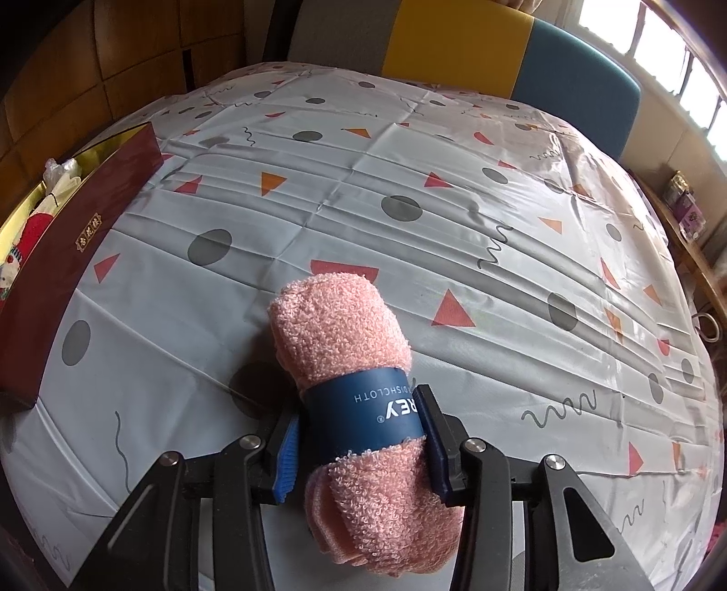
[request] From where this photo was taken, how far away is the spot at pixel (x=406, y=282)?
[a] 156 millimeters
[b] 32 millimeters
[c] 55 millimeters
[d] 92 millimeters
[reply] [a] 156 millimeters
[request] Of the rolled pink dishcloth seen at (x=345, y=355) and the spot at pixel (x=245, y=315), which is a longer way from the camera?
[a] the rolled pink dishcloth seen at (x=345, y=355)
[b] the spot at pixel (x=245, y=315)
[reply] [b] the spot at pixel (x=245, y=315)
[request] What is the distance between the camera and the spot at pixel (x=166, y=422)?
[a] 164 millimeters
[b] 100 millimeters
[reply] [b] 100 millimeters
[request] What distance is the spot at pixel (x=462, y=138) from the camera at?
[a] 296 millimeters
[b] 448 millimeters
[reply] [a] 296 millimeters
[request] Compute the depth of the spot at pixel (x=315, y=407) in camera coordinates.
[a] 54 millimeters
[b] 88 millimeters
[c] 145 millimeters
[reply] [b] 88 millimeters
